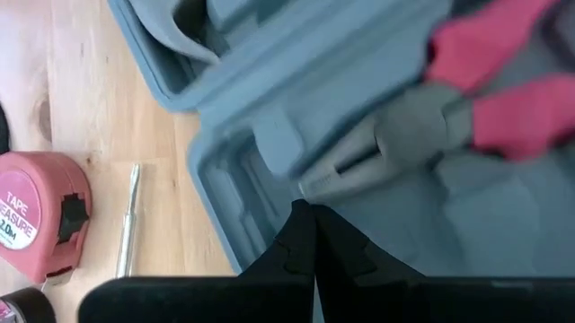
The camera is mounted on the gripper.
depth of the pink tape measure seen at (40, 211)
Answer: It's 13.9 cm away.
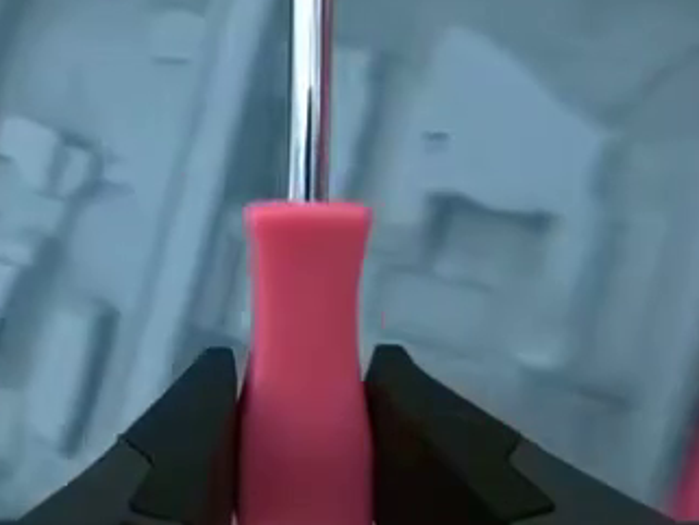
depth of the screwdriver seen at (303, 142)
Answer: It's 10.1 cm away.
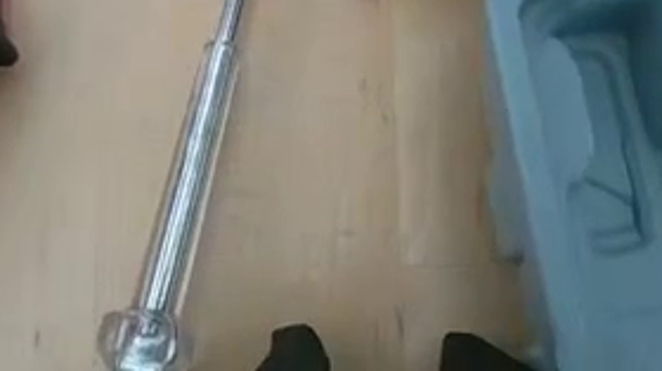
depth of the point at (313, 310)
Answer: It's 10.8 cm away.
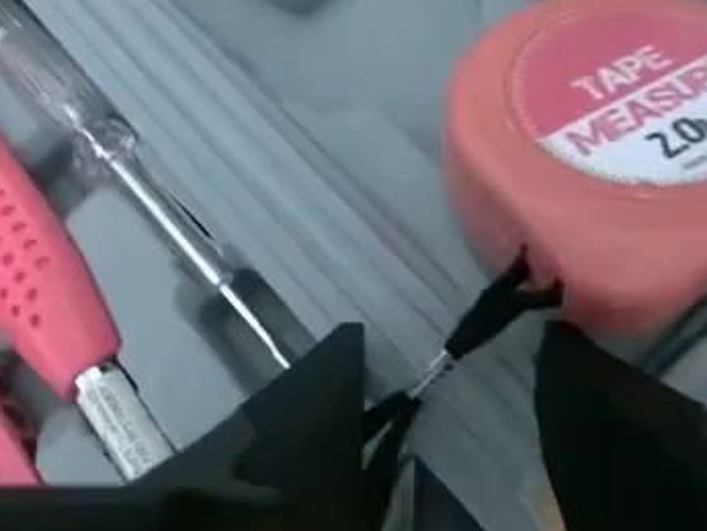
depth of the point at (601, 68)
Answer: It's 10.2 cm away.
